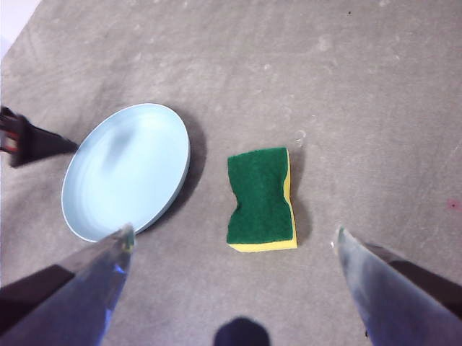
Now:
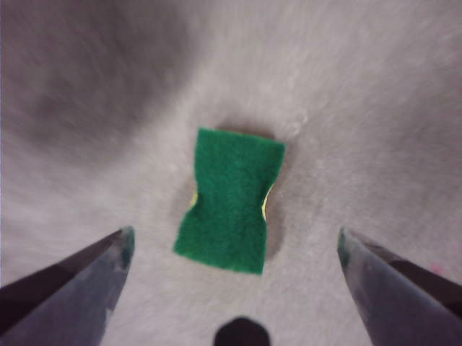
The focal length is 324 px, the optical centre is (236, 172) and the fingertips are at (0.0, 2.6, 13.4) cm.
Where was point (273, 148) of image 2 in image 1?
[278, 151]
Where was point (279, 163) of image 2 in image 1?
[285, 161]
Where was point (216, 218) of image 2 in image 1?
[251, 208]
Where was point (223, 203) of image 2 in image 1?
[253, 197]
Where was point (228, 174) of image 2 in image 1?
[251, 177]
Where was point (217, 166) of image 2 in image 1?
[243, 175]
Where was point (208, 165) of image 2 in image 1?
[238, 177]
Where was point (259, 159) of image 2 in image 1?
[270, 161]
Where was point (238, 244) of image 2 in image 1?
[269, 221]
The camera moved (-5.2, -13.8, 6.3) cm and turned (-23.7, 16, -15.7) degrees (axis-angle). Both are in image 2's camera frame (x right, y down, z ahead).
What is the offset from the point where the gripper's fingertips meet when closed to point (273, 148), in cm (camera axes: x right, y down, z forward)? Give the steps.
Match in image 1: (278, 151)
Lens distortion: small
Corrected for the turn = (278, 151) rotated by (23.7, -16, 15.7) degrees = (211, 6)
Parallax in y = 6 - 148 = -142 px
Pixels from centre = 6 - 172 = -166 px
Depth = (focal length × move down - pixels from centre × move ahead) / parallax = (324 × (-13.8) - (-166) × 6.3) / (-142) = (-4471.2 - (-1045.8)) / (-142) = -3425.4 / (-142) = 24.1 cm
Right of the camera = (x - centre x) × depth / focal length = (273 - 236) × 24.1 / 324 = 2.8 cm
Down from the camera = (y - centre y) × depth / focal length = (148 - 172) × 24.1 / 324 = -1.8 cm
Offset = (right, down, depth) - fingertips = (2.8, -1.8, 24.1) - (0.0, 2.6, 13.4) = (2.8, -4.4, 10.7) cm
Between the fingers? no
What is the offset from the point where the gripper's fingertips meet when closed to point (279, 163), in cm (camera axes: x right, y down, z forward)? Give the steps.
Match in image 1: (285, 161)
Lens distortion: small
Corrected for the turn = (285, 161) rotated by (23.7, -16, 15.7) degrees = (215, 20)
Parallax in y = 20 - 163 = -143 px
Pixels from centre = 20 - 172 = -152 px
Depth = (focal length × move down - pixels from centre × move ahead) / parallax = (324 × (-13.8) - (-152) × 6.3) / (-143) = (-4471.2 - (-957.6)) / (-143) = -3513.6 / (-143) = 24.6 cm
Right of the camera = (x - centre x) × depth / focal length = (279 - 236) × 24.6 / 324 = 3.3 cm
Down from the camera = (y - centre y) × depth / focal length = (163 - 172) × 24.6 / 324 = -0.7 cm
Offset = (right, down, depth) - fingertips = (3.3, -0.7, 24.6) - (0.0, 2.6, 13.4) = (3.3, -3.3, 11.2) cm
Between the fingers? no
